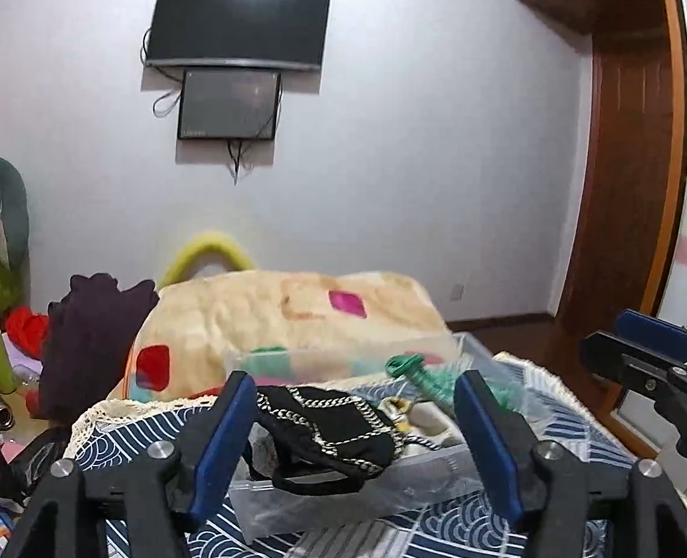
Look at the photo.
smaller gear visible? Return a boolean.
False
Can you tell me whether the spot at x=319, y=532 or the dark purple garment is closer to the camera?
The spot at x=319, y=532.
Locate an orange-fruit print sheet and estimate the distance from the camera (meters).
Not in this picture.
